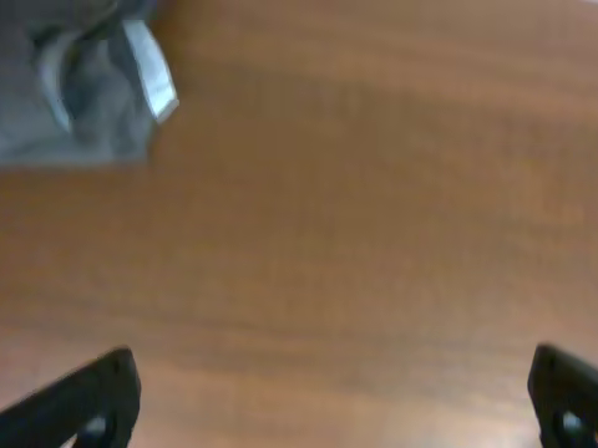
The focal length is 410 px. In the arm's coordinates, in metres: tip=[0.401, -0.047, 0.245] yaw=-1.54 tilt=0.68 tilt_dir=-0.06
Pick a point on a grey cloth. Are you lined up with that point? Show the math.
Grey cloth: pixel (44, 106)
Spot straight below the gripper: (314, 329)
Error right in the image ≈ -0.214 m
Error up in the image ≈ 0.168 m
Image right, in the arm's axes = (cos(yaw), sin(yaw)) = (cos(-1.54), sin(-1.54)) = (0.031, -1.000)
Image up, in the arm's axes = (-sin(yaw), cos(yaw)) = (1.000, 0.031)
Move = error right × image right + error up × image up = -0.214 × (0.031, -1.000) + 0.168 × (1.000, 0.031) = (0.161, 0.219) m
Goal = tip + move = (0.401, -0.047) + (0.161, 0.219) = (0.562, 0.172) m
Distance to move = √(0.161² + 0.219²) = 0.272 m
Lined up (within 0.02 m)? 0.272 ≥ 0.02, so no
